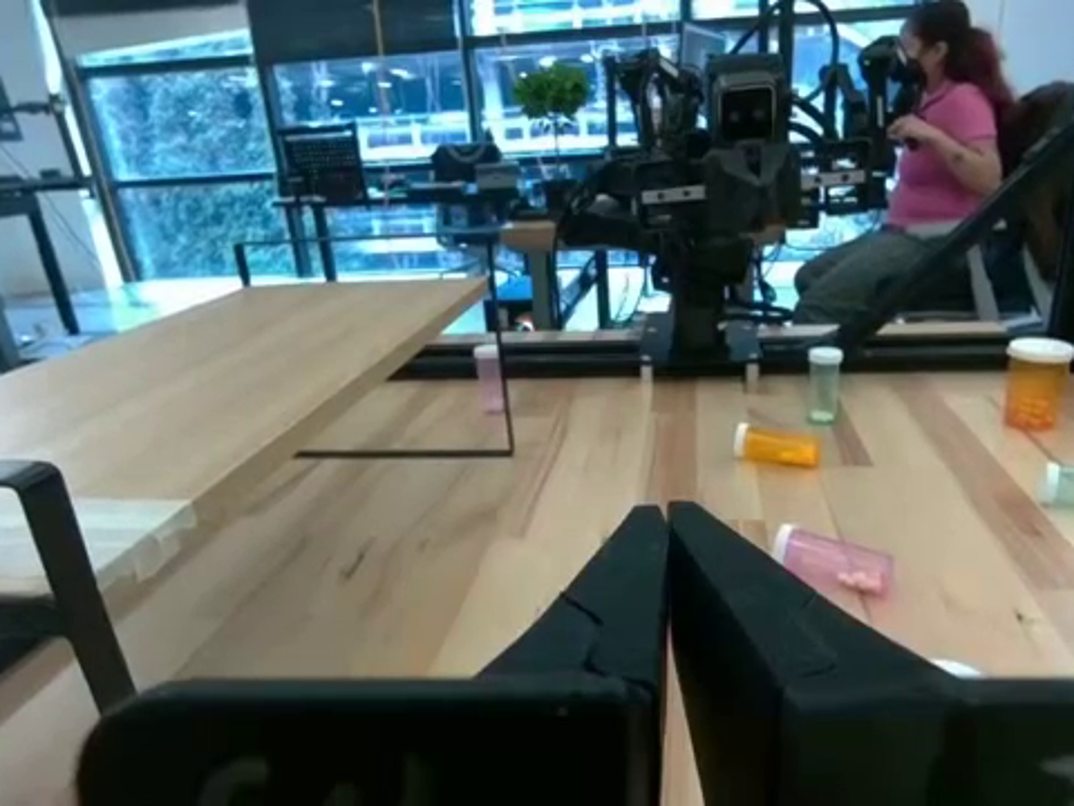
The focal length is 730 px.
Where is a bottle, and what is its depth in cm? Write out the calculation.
Location: (761, 446)
Edges: (734, 439), (818, 454)
Size in pixels = √((818 - 734)² + (454 - 439)²) = 85 px
Actual size ≈ 6.3 cm
Distance from the camera = focal length · actual size / size in pixels = 730 · 6.3 / 85 = 54.1 cm
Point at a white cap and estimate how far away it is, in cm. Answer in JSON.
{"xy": [1041, 350], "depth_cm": 56.9}
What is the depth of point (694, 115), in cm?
59.9
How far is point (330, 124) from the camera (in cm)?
395.7
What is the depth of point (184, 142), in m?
4.273
